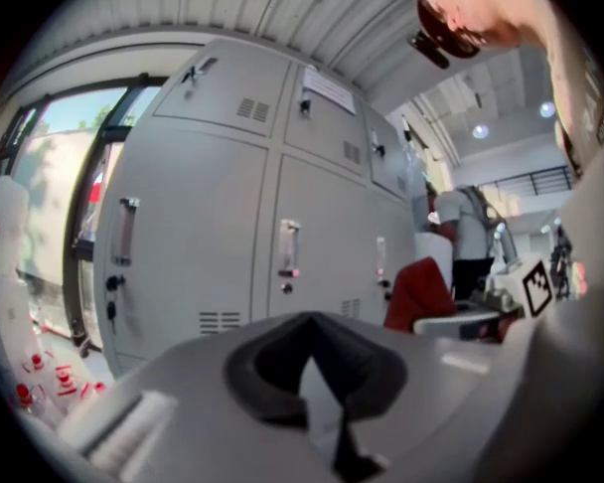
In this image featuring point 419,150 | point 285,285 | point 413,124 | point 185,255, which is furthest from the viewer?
point 419,150

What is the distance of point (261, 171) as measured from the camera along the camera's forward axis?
0.889ft

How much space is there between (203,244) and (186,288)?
0.076m

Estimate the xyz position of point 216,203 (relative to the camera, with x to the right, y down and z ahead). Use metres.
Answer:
(-0.146, -0.064, 0.231)

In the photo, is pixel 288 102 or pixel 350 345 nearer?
pixel 350 345

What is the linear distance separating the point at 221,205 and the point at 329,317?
238 mm

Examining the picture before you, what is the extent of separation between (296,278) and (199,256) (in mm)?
177

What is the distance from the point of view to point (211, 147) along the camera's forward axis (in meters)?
0.228

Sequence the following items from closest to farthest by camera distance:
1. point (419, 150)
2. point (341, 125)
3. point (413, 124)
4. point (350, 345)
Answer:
1. point (350, 345)
2. point (341, 125)
3. point (413, 124)
4. point (419, 150)

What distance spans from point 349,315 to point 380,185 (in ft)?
1.369

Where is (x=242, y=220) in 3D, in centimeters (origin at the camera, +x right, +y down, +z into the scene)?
(-10.3, -3.7, 25.1)

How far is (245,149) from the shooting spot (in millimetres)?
258

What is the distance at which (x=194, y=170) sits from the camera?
0.704ft

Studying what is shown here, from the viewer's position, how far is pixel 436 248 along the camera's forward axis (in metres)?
0.538

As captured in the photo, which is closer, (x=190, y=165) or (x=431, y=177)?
(x=190, y=165)

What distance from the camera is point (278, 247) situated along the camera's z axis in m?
0.277

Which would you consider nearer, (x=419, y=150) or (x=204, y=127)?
(x=204, y=127)

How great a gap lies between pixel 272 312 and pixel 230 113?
1.363ft

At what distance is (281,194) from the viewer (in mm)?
287

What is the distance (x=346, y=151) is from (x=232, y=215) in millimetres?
361

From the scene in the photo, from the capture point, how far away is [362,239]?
1.254 feet

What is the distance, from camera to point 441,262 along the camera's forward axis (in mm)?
568

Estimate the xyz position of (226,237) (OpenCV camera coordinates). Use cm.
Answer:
(-12.5, -0.7, 23.7)
